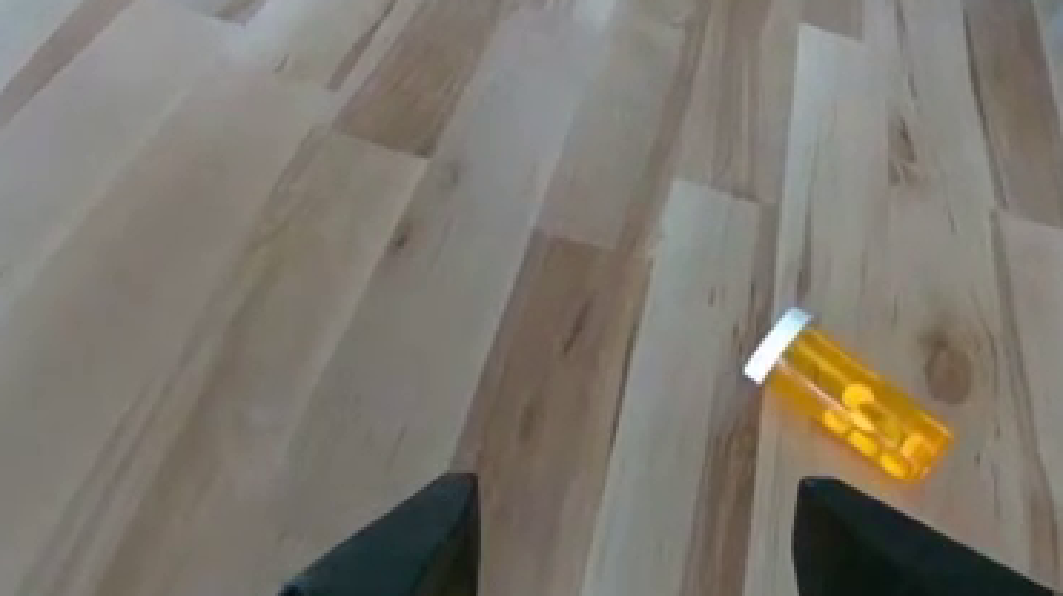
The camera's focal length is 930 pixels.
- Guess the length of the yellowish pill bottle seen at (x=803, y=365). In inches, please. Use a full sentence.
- The longest visible dimension of the yellowish pill bottle seen at (x=803, y=365) is 2.5 inches.
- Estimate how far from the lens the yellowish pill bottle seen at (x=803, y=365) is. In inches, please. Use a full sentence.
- By my estimate, the yellowish pill bottle seen at (x=803, y=365) is 11.6 inches from the camera.
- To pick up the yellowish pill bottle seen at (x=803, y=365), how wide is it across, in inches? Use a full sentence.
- To grasp the yellowish pill bottle seen at (x=803, y=365), the gripper must open about 0.9 inches.
